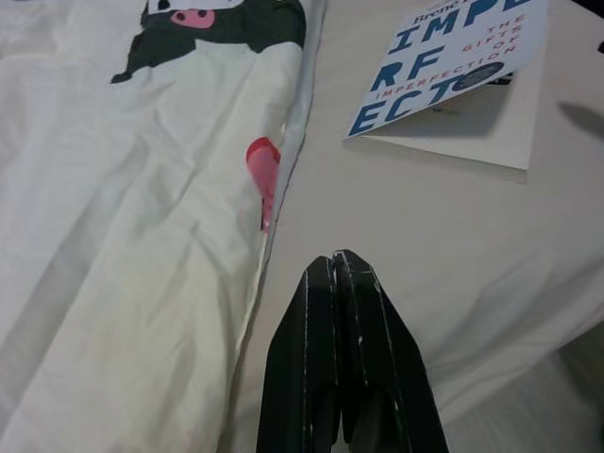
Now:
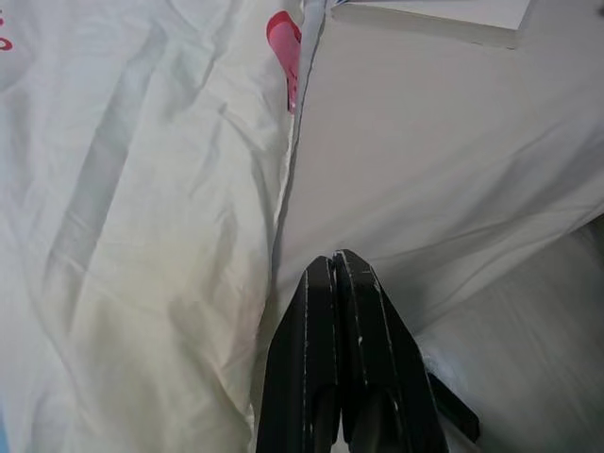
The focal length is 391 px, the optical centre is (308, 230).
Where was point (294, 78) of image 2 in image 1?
[270, 198]
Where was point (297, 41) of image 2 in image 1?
[276, 162]
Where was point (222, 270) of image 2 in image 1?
[172, 409]
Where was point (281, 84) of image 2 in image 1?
[256, 205]
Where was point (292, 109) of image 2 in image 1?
[265, 228]
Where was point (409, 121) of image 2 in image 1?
[379, 247]
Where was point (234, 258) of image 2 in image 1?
[188, 394]
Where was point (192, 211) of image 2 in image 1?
[149, 339]
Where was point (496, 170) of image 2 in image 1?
[463, 303]
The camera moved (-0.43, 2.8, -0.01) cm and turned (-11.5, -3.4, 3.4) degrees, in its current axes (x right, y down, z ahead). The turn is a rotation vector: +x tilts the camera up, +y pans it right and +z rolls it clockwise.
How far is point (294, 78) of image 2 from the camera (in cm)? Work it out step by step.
In image 1: (270, 198)
Lens distortion: small
With the camera's turn undone = (270, 198) rotated by (11.5, 3.4, -3.4) degrees = (288, 119)
Shift in y = 119 - 78 = 41 px
Pixels from centre = 119 - 230 = -111 px
Depth = (focal length · move down - pixels from centre · move ahead) / shift = (391 · 2.8 - (-111) · (-0.01)) / 41 = (1094.8 - 1.11) / 41 = 1093.69 / 41 = 26.7 cm
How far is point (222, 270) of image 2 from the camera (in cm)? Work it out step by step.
In image 1: (172, 409)
Lens distortion: small
With the camera's turn undone = (172, 409) rotated by (11.5, 3.4, -3.4) degrees = (213, 325)
Shift in y = 325 - 270 = 55 px
Pixels from centre = 325 - 230 = 95 px
Depth = (focal length · move down - pixels from centre · move ahead) / shift = (391 · 2.8 - 95 · (-0.01)) / 55 = (1094.8 - (-0.95)) / 55 = 1095.75 / 55 = 19.9 cm
